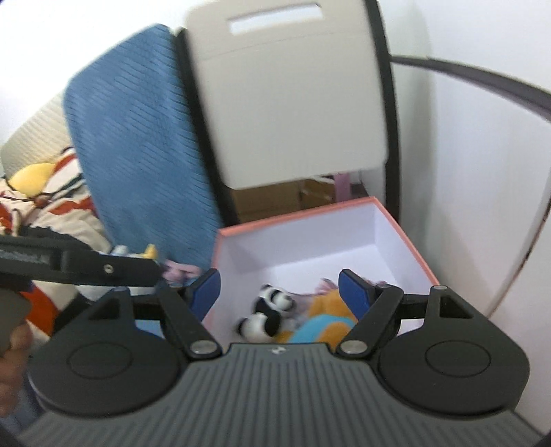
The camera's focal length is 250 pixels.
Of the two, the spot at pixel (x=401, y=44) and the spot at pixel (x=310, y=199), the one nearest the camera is the spot at pixel (x=401, y=44).
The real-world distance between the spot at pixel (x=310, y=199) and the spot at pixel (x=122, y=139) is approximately 76 cm.
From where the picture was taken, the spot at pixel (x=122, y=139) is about 41 cm away.
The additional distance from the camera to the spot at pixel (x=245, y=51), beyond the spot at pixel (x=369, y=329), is 26 cm.
